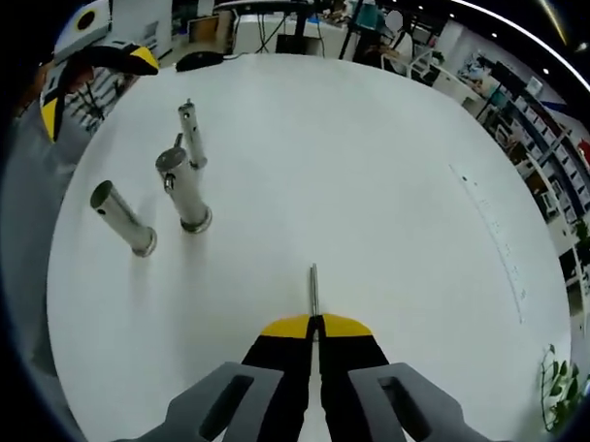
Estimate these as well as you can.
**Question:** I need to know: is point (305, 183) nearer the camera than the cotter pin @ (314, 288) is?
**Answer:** No.

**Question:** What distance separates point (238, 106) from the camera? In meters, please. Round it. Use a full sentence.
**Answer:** From the lens, point (238, 106) is about 0.24 meters away.

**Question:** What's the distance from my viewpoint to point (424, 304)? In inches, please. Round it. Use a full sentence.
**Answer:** From where the picture was taken, point (424, 304) is about 5 inches away.

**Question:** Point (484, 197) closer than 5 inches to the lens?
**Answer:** No.

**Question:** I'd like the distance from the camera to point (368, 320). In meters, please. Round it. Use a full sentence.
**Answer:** Looking through the camera, point (368, 320) is about 0.13 meters away.

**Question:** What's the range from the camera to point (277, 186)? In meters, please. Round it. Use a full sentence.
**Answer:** Point (277, 186) lies at roughly 0.18 meters from the camera.

